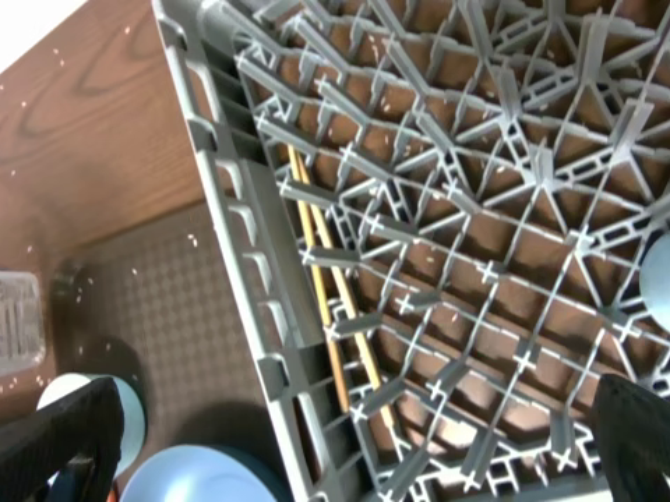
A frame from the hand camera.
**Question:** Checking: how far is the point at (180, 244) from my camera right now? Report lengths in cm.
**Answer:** 47

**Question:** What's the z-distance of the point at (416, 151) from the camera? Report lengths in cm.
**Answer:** 36

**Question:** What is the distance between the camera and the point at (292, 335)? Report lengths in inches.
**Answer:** 14

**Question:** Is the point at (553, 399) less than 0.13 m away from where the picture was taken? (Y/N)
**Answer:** N

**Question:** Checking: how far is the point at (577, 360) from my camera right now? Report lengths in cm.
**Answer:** 30

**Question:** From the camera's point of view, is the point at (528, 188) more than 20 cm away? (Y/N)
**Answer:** Y

